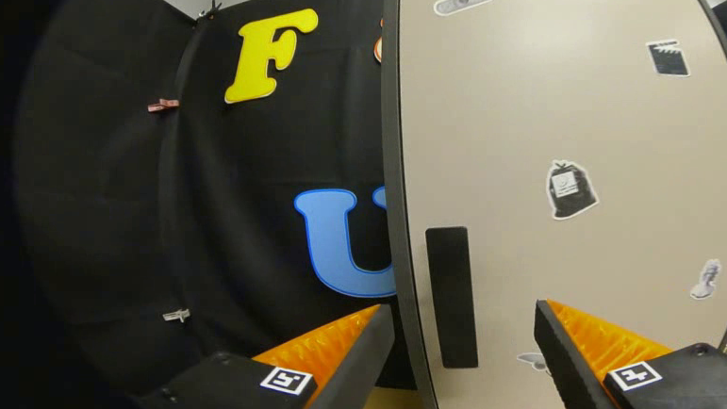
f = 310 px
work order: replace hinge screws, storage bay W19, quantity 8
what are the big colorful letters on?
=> a black cloth
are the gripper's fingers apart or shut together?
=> open
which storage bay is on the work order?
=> W19
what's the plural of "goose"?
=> geese
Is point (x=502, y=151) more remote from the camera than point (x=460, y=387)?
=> No
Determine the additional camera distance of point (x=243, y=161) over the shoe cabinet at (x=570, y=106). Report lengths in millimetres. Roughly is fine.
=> 543
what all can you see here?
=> a beige panel with a dark handle and stickers, a black cloth with yellow and blue letters, a couple of clips, and orange and black gripper fingers.
